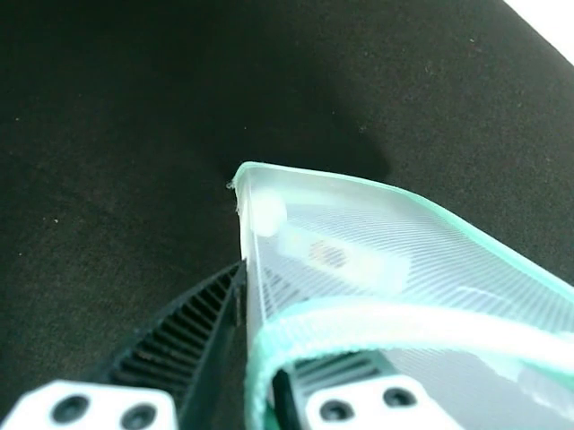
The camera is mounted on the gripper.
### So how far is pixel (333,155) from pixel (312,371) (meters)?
Approximately 0.165 metres.

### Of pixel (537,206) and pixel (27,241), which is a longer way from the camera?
Pixel (537,206).

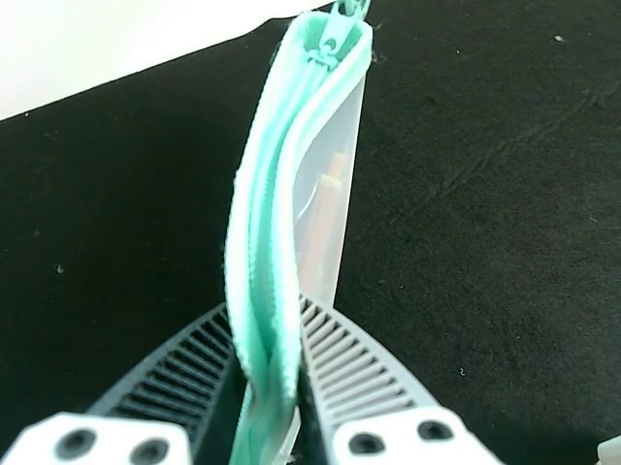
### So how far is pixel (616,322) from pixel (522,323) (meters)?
Approximately 0.064 metres.

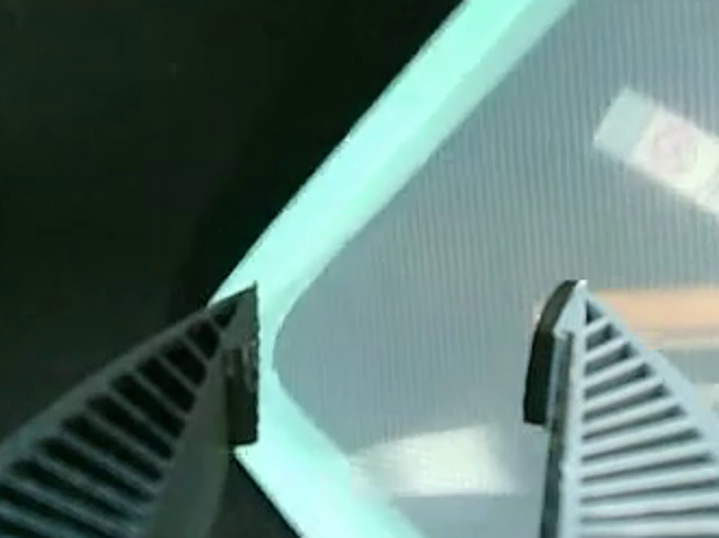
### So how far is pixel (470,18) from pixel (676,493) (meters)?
Approximately 0.154 metres.

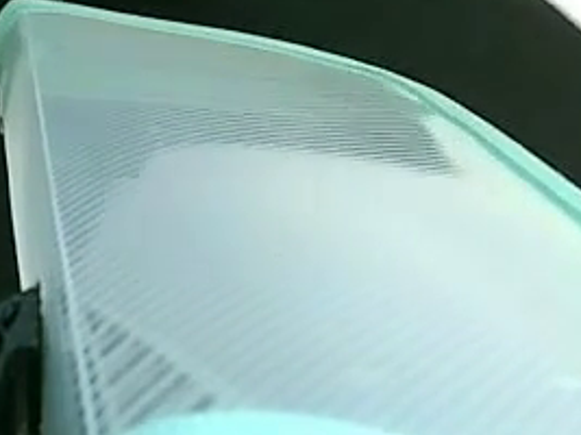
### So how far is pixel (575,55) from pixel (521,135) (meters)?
Approximately 0.046 metres.

